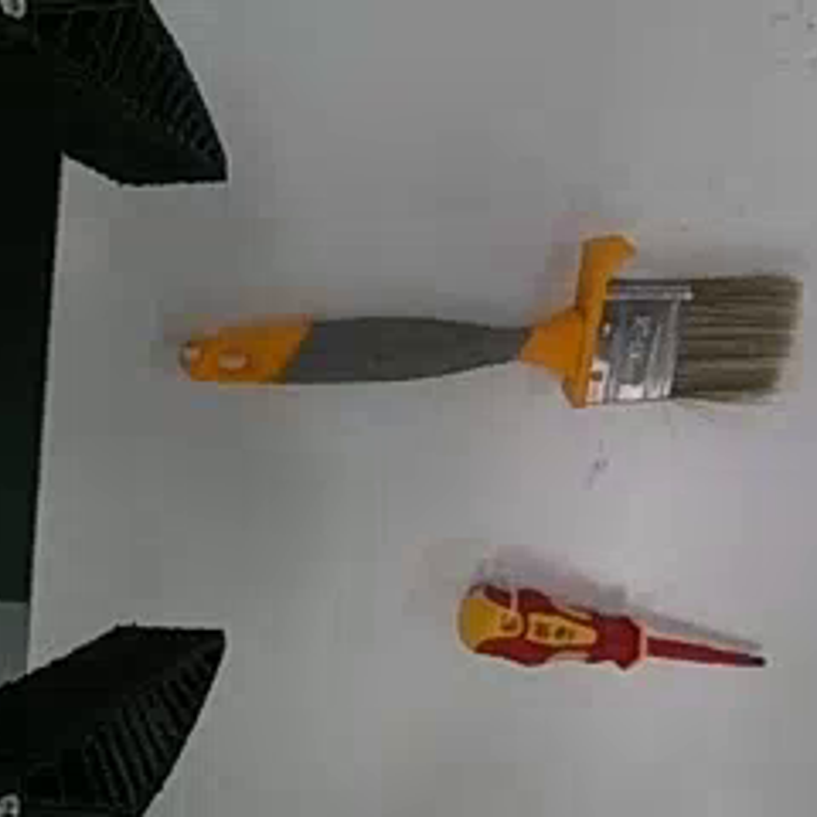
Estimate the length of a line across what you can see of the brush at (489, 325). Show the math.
True size ~ 21.9 cm
Endpoints: (194, 338), (796, 313)
Size in the image = sqrt((796 - 194)**2 + (338 - 313)**2) = 603 px
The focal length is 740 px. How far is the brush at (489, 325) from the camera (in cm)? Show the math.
Depth = focal length * true size / size in the image = 740 * 21.9 / 603 = 26.9 cm
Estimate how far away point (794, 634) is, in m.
0.428
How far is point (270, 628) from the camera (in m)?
0.328
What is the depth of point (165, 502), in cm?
28.2
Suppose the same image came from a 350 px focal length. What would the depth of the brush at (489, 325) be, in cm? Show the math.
Depth = focal length * true size / size in the image = 350 * 21.9 / 603 = 12.7 cm
